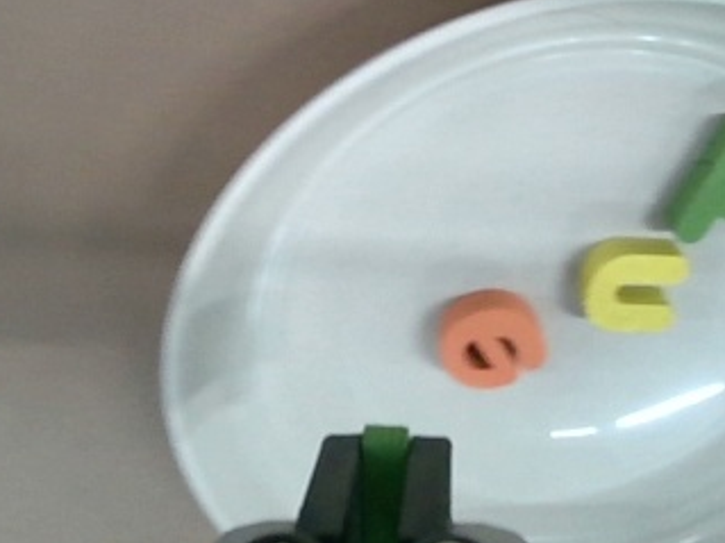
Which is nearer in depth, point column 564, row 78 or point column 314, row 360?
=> point column 564, row 78
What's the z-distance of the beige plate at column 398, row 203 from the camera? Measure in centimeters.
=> 20.1
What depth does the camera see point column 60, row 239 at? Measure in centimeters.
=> 21.4
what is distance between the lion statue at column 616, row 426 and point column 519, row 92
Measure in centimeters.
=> Not in view.
